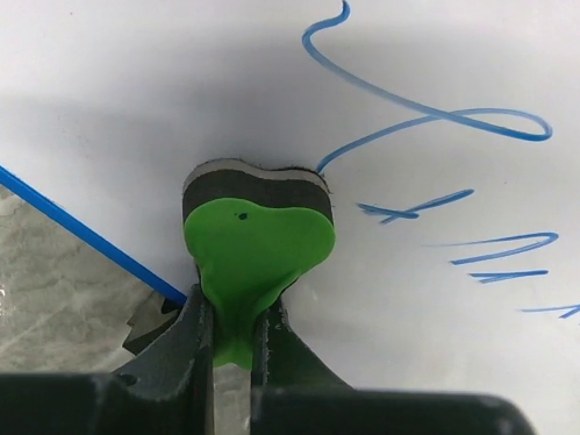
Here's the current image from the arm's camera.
Taking the green eraser @ column 258, row 223 as the closer one, how much farther is the spot at column 117, row 147?
=> ~2.4cm
I'd like to know the distance between the whiteboard @ column 126, row 78 and the green eraser @ column 258, row 223.
=> ~5.4cm
Range to the whiteboard @ column 126, row 78?
=> ~12.0cm
What is the depth value of the spot at column 56, row 241?
=> ~16.1cm
The spot at column 151, row 59 vs the spot at column 163, row 371: how much deeper into the scene is the first?
=> ~4.0cm
Between the spot at column 367, row 54 and the spot at column 474, row 228, which is further from where the shot was taken?
=> the spot at column 474, row 228
the spot at column 555, row 88 further than 6cm from cam
True or false?
=> true
